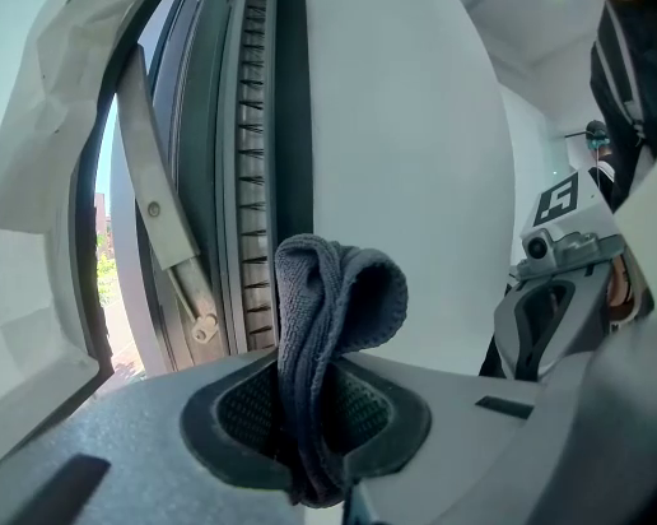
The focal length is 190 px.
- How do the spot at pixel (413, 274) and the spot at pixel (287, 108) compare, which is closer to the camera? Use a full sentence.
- Between the spot at pixel (413, 274) and the spot at pixel (287, 108), the lens is nearest to the spot at pixel (287, 108).
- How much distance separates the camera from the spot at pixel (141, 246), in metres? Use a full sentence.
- The spot at pixel (141, 246) is at a depth of 0.124 m.
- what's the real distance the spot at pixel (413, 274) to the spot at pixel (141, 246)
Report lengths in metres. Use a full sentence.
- As the crow flies, the spot at pixel (413, 274) to the spot at pixel (141, 246) is 0.254 m.
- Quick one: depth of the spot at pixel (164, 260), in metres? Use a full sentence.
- The spot at pixel (164, 260) lies at roughly 0.101 m from the camera.
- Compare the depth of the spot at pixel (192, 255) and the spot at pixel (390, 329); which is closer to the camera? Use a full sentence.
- Looking at the spot at pixel (192, 255) and the spot at pixel (390, 329), what sits nearer the lens is the spot at pixel (390, 329).
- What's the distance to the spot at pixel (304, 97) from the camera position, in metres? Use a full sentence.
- The camera depth at the spot at pixel (304, 97) is 0.124 m.
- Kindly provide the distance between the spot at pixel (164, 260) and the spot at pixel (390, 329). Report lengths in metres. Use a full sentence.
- The Euclidean distance from the spot at pixel (164, 260) to the spot at pixel (390, 329) measures 0.140 m.
